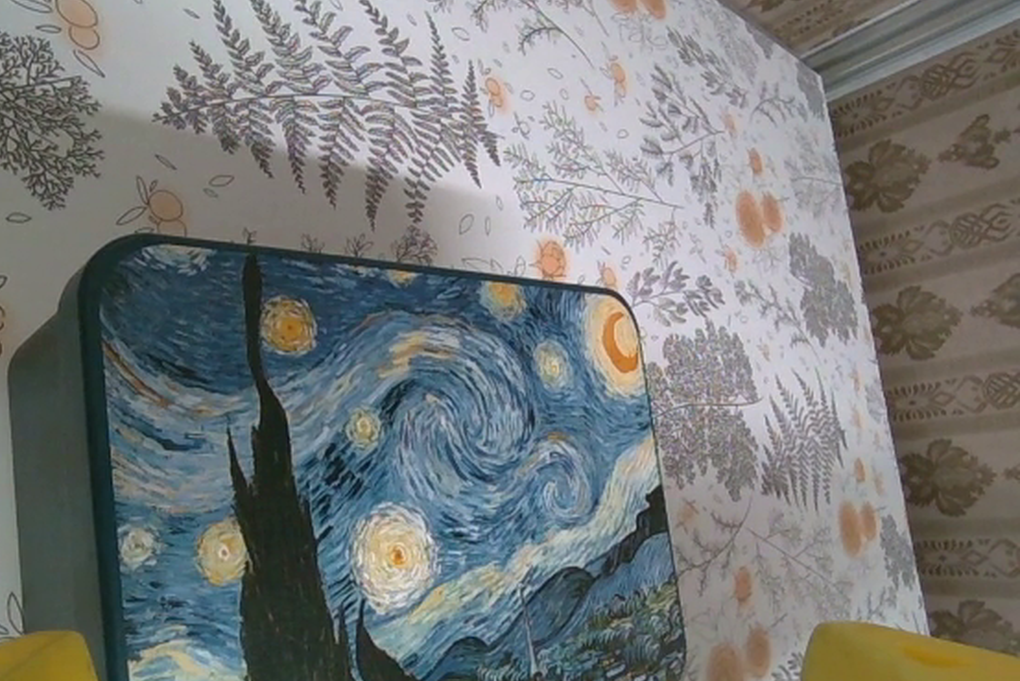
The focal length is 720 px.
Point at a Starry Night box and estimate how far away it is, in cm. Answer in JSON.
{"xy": [342, 501], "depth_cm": 15.2}
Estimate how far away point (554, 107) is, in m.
0.362
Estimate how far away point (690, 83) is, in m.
0.472
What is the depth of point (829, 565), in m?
0.492
